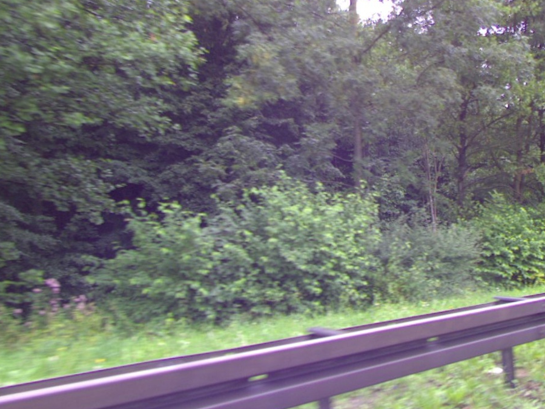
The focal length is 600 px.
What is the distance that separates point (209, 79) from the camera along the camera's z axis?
25.7 m

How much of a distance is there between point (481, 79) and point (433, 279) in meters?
5.35

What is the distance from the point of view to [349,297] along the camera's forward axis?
10.3 metres

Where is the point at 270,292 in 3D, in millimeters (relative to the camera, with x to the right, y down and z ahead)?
(-26, 1348, 9547)

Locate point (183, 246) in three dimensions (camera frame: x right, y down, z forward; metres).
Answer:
(-1.35, 0.63, 9.22)

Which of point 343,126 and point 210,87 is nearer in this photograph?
point 343,126

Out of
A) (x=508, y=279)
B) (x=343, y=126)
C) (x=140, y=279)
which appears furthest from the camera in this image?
(x=343, y=126)

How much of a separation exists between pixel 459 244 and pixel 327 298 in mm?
3440

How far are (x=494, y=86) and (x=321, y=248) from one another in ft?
18.8

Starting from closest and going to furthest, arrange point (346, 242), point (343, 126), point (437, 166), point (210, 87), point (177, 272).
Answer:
point (177, 272)
point (346, 242)
point (343, 126)
point (210, 87)
point (437, 166)

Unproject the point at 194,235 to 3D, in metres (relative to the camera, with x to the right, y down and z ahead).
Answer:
(-1.15, 0.43, 8.89)

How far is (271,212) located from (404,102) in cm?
360

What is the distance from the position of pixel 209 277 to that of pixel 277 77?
3635mm

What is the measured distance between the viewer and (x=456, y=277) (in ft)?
39.0

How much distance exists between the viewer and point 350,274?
10897 millimetres

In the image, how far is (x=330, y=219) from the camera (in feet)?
33.2

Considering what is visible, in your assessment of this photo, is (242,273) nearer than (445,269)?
Yes

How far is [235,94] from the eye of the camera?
10405 millimetres

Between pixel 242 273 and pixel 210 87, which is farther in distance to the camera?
pixel 210 87

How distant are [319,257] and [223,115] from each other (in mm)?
13488

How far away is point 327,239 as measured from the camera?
396 inches

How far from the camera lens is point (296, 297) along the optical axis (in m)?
9.94

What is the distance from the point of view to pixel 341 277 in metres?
9.92
